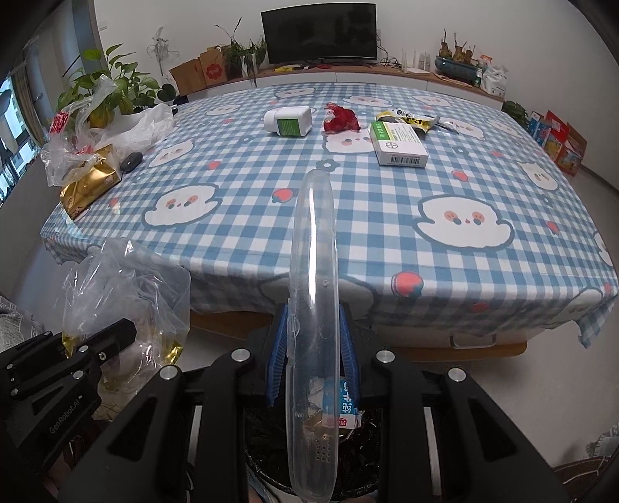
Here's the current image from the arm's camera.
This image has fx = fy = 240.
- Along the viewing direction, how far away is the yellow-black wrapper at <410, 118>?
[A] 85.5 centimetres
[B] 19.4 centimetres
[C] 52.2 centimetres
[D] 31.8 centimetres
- D
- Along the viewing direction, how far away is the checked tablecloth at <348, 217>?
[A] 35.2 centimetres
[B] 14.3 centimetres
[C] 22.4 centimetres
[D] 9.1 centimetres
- C
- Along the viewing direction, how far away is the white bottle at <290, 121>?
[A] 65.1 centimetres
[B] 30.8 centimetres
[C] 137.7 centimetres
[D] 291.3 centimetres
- B
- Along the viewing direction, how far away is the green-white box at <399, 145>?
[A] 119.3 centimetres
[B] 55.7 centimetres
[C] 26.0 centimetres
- C
